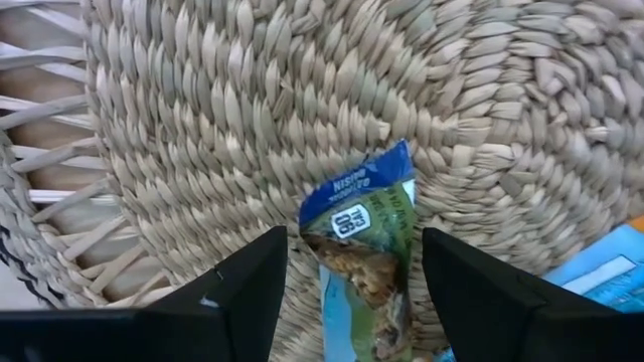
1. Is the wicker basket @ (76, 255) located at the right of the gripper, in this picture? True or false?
false
